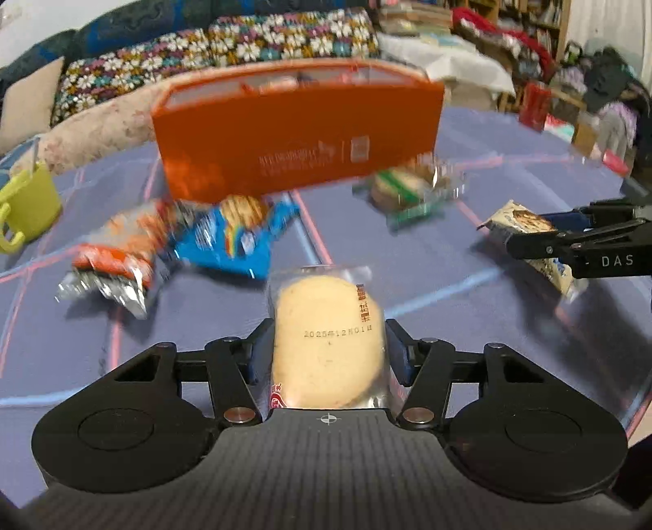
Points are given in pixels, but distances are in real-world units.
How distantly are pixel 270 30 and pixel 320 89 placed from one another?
1191mm

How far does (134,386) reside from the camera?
61 millimetres

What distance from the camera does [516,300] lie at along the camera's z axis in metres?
0.193

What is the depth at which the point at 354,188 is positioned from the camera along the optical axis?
0.958 ft

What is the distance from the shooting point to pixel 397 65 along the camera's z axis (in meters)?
1.017

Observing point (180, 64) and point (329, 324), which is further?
point (180, 64)

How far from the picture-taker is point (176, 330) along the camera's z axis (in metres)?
0.170

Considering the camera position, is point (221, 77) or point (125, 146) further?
point (125, 146)

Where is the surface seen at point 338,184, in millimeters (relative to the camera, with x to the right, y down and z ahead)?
(6, -72, 300)

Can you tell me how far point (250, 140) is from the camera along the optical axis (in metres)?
0.238

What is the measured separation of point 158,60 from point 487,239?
1331mm

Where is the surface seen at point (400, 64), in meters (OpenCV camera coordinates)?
(0.275, -0.782, 1.044)

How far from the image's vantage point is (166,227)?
0.637ft

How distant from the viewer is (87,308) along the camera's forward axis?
0.578ft

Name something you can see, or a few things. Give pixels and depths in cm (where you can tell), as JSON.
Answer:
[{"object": "blue cookie pack", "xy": [236, 237], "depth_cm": 20.1}, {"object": "orange-and-silver chip bag", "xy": [117, 260], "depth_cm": 15.7}, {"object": "orange box", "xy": [297, 135], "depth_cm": 25.2}, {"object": "clear-wrapped pale bun", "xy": [327, 347]}, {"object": "cloth", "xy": [407, 285], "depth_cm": 20.4}, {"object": "red can", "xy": [534, 106], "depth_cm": 49.4}]

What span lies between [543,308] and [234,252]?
22.7 centimetres

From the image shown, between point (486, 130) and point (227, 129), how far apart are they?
18.07 inches

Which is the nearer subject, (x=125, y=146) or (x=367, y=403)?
(x=367, y=403)
